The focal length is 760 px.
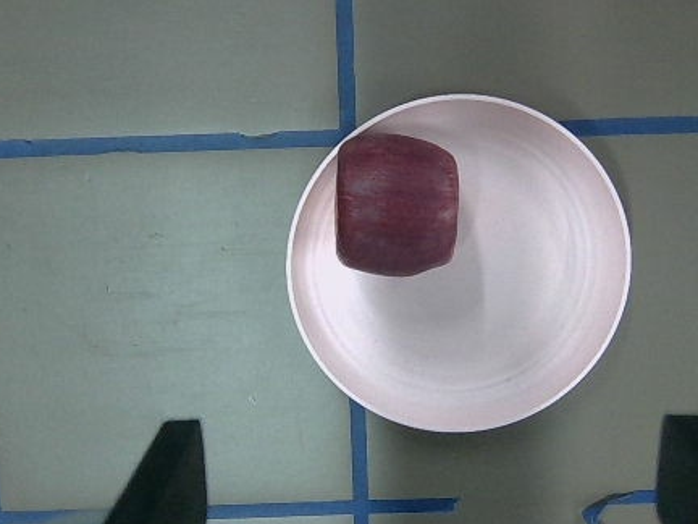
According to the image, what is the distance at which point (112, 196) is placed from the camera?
45.5 centimetres

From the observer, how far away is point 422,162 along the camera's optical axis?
1.231ft

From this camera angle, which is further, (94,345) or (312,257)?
(94,345)

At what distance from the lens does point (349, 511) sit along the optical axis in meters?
0.493

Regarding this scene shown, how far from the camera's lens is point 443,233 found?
0.377 meters

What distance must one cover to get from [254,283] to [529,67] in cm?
20.7

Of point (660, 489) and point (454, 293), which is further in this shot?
point (454, 293)

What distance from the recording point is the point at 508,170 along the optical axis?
43.9cm

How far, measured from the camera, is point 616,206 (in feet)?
1.377

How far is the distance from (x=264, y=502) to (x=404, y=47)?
298 millimetres

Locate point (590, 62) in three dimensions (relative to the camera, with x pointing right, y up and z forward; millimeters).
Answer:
(139, 115, 430)

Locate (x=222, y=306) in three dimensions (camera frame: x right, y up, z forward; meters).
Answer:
(-0.078, -0.027, 0.467)

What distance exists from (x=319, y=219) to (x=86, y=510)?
0.249m

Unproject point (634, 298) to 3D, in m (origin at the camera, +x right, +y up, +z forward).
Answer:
(0.175, -0.022, 0.458)

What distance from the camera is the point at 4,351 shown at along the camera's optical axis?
478 millimetres

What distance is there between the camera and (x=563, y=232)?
44.6 centimetres

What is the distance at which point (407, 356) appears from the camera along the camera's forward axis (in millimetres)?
464

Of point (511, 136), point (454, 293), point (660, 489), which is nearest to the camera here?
point (660, 489)

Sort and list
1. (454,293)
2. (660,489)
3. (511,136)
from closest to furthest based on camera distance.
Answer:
(660,489), (511,136), (454,293)

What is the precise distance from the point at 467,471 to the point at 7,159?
34.1cm

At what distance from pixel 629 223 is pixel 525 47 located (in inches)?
4.80

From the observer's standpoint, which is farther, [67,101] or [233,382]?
[233,382]
